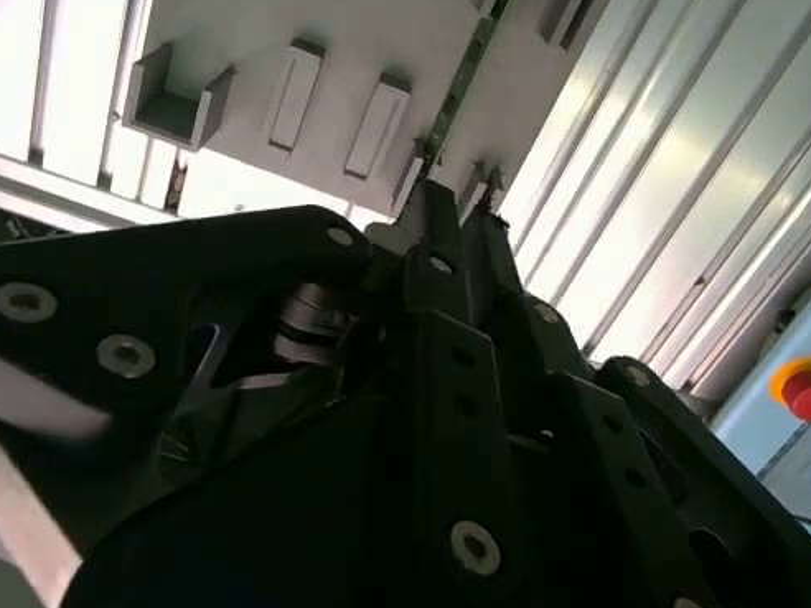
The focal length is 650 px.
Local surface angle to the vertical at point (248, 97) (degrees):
90 deg
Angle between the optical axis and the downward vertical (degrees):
35 deg
